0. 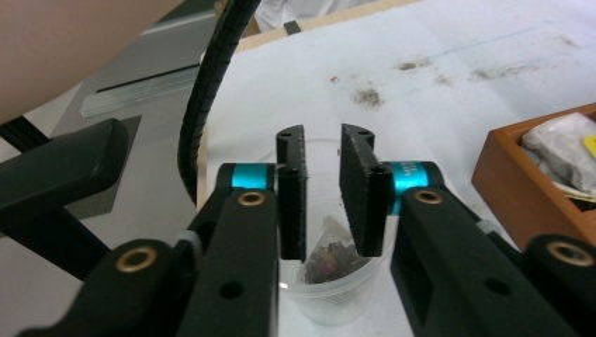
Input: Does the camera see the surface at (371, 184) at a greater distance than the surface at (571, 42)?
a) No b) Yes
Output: a) No
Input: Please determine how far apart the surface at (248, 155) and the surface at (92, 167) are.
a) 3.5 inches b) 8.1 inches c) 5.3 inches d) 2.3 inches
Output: c) 5.3 inches
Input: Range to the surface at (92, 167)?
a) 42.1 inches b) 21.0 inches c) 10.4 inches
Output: c) 10.4 inches
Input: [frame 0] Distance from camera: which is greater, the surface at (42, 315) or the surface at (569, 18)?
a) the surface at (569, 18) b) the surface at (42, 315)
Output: b) the surface at (42, 315)
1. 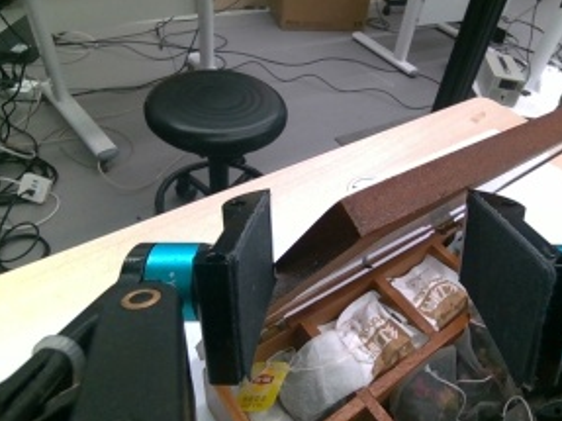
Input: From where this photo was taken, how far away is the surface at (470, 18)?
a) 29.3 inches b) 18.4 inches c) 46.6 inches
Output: c) 46.6 inches
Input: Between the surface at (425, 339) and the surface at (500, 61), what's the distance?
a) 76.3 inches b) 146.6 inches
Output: a) 76.3 inches
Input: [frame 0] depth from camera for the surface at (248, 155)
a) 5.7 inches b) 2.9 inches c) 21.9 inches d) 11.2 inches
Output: d) 11.2 inches
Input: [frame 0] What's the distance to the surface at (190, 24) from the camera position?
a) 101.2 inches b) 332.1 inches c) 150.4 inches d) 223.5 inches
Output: a) 101.2 inches
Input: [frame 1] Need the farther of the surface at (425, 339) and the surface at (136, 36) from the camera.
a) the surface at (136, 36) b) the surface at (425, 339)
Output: a) the surface at (136, 36)
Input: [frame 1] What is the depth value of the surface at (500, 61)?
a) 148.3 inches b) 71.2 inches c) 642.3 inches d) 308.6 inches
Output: b) 71.2 inches
